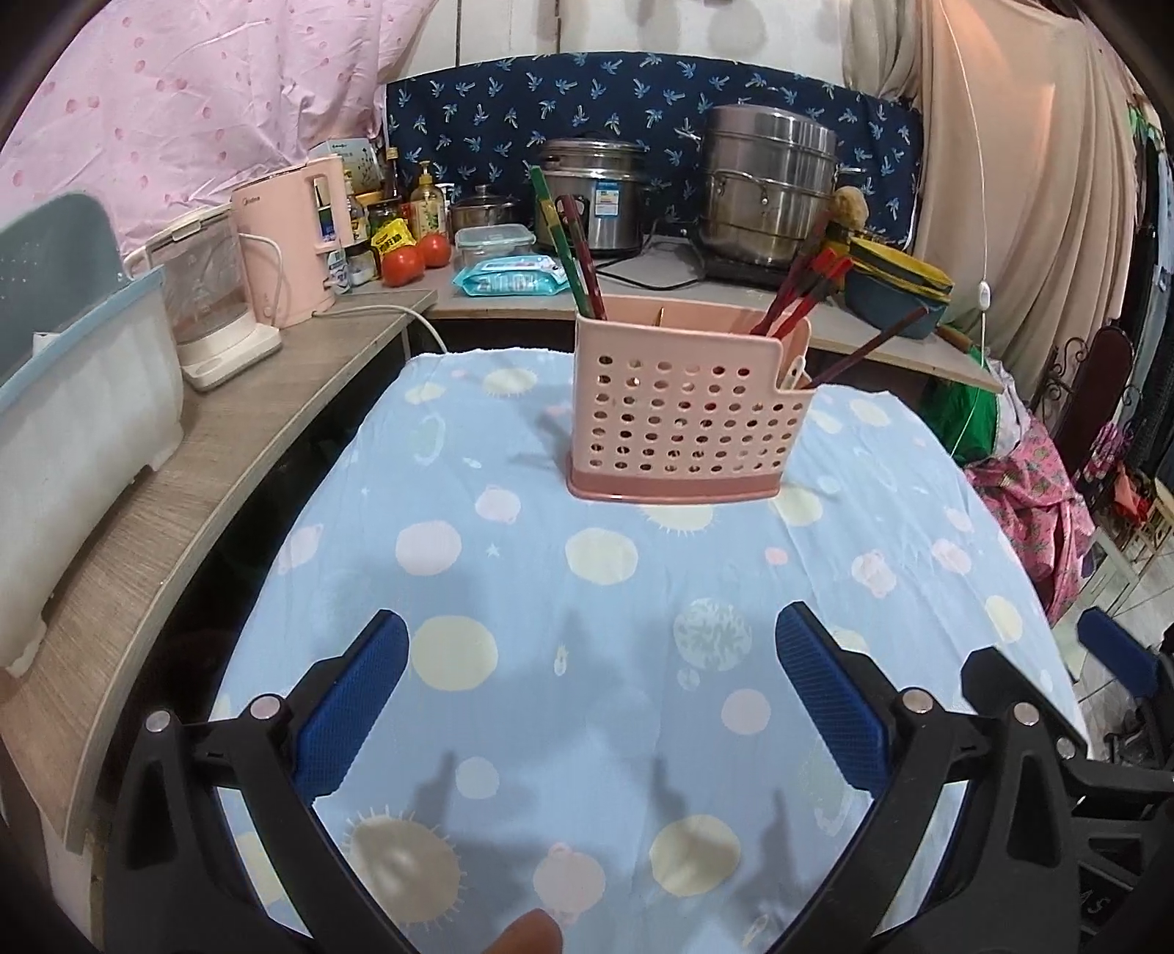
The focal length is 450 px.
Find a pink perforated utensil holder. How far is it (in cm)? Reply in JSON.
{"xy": [682, 412], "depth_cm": 30.6}
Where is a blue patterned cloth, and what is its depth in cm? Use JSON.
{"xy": [478, 120], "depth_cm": 88.2}
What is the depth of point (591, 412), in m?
0.310
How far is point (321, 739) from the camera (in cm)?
6.2
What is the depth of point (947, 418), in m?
0.767
